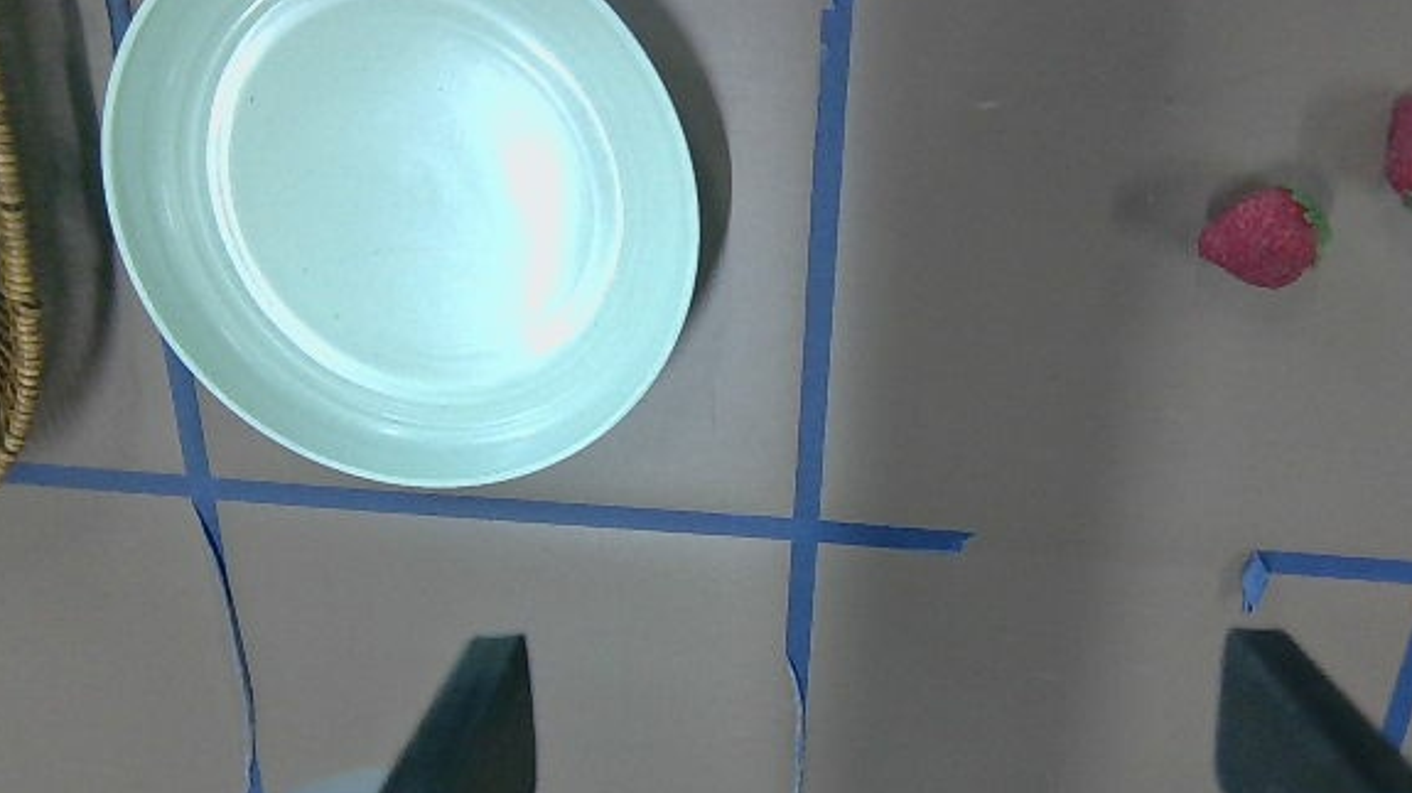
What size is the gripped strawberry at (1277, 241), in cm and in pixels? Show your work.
True span ≈ 3.2 cm
Opposite edges: (1224, 211), (1315, 263)
Span in pixels = √((1315 - 1224)² + (263 - 211)²) = 105 px
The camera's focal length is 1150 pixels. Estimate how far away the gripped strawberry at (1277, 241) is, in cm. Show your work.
Depth = focal length · true span / span in pixels = 1150 · 3.2 / 105 = 35.0 cm
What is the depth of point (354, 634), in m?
0.468
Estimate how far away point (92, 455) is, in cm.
44.4
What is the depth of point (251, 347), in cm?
40.4
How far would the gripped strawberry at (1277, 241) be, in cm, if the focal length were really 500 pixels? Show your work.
Depth = focal length · true span / span in pixels = 500 · 3.2 / 105 = 15.2 cm
